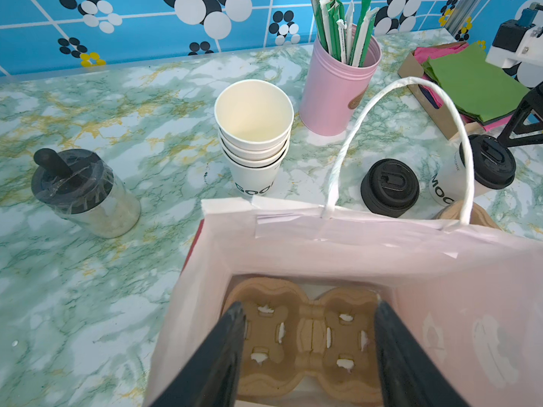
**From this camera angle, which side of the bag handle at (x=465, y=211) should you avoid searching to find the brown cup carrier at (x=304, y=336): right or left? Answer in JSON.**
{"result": "right"}

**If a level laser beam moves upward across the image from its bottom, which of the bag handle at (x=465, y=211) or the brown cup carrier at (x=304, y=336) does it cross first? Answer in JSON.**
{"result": "the brown cup carrier"}

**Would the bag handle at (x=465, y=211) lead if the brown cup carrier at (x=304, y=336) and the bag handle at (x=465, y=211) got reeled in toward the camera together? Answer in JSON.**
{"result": "yes"}

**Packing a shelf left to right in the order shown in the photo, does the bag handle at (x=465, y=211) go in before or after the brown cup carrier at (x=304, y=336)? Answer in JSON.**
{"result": "after"}

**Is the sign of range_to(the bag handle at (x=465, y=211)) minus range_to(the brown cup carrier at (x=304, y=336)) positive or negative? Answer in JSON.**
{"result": "negative"}

